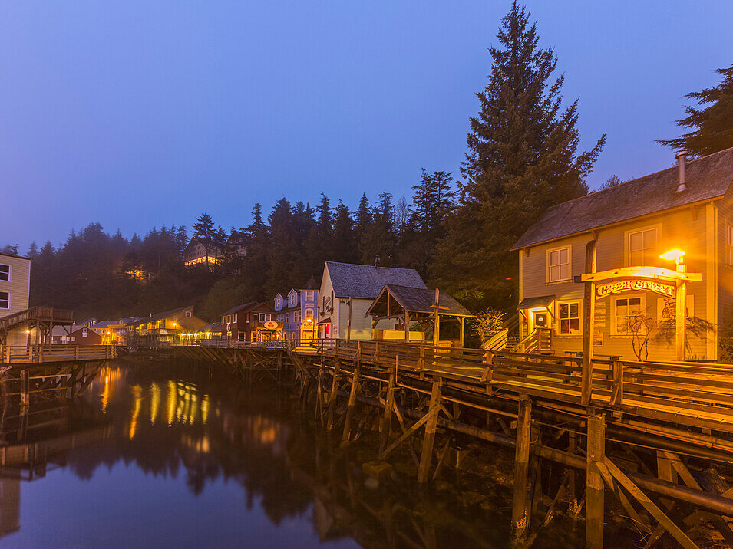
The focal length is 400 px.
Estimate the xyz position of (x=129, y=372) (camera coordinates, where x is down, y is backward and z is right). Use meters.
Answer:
(11.99, -47.49, -29.02)

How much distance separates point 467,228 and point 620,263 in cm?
1333

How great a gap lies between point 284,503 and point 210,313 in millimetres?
70267

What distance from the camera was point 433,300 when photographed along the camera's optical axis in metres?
21.7

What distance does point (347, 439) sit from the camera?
54.4 ft

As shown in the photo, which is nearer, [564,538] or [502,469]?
[564,538]

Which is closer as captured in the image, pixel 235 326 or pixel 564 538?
pixel 564 538

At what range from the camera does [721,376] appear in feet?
22.7

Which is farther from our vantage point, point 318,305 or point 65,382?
point 318,305

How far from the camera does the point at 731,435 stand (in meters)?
9.36

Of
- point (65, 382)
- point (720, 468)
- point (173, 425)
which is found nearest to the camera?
point (720, 468)

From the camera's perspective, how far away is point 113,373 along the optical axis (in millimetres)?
45121

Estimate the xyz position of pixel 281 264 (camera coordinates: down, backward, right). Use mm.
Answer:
(-1740, -68306, -14767)

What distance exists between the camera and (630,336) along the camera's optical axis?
1518cm

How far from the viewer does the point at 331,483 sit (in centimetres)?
1311

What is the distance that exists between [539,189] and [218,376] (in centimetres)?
3574

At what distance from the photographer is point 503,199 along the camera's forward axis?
2677cm

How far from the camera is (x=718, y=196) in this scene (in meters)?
13.6

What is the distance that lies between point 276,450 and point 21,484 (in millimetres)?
8621

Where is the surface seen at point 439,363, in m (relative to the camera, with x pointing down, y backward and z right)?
(3.14, -14.24, 2.55)

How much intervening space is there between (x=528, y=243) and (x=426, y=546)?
14649 millimetres

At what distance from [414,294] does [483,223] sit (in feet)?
29.0

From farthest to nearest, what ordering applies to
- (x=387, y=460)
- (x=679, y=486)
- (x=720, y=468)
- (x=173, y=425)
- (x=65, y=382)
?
1. (x=65, y=382)
2. (x=173, y=425)
3. (x=387, y=460)
4. (x=720, y=468)
5. (x=679, y=486)
